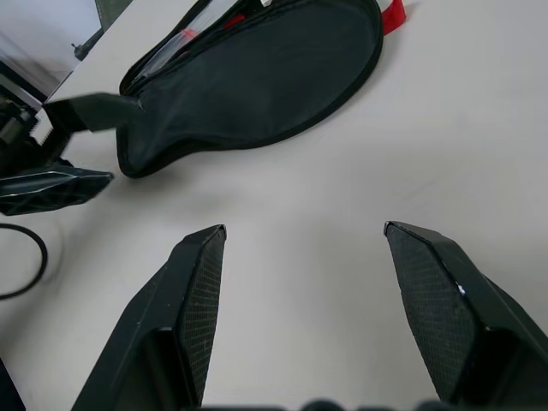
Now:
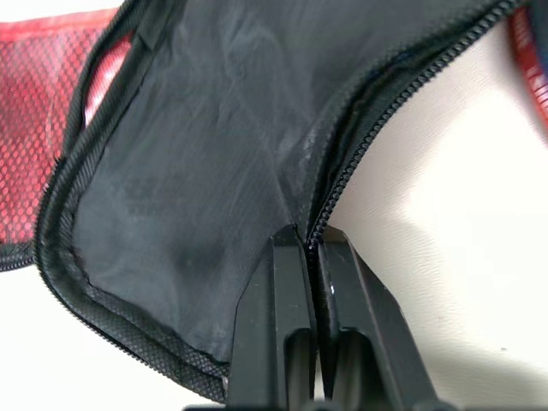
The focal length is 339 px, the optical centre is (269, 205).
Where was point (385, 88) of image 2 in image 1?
moved
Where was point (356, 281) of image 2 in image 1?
on the gripper
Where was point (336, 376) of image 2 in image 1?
on the gripper
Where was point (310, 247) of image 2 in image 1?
on the gripper
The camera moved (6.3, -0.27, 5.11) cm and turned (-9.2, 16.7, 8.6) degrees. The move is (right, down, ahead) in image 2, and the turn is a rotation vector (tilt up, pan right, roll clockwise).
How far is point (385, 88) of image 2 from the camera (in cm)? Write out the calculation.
Match in image 1: it moved, so can't triangulate
Depth ~ 8.3 cm
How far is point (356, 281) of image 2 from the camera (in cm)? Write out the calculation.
Match in image 1: it moves with the camera, so can't triangulate
Depth ~ 6.8 cm
